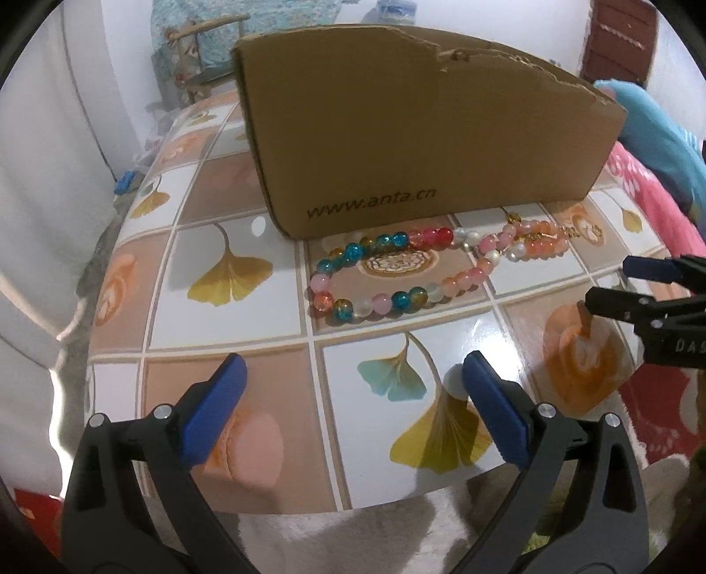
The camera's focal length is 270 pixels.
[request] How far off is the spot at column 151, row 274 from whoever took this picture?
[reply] Approx. 14.0 cm
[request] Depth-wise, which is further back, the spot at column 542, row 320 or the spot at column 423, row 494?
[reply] The spot at column 542, row 320
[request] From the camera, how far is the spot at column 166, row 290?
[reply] Approx. 13.4 cm
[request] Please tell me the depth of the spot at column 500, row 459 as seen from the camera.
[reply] Approx. 8.7 cm
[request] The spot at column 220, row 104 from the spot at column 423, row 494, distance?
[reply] Approx. 50.7 cm
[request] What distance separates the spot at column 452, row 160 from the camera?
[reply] Approx. 13.7 cm
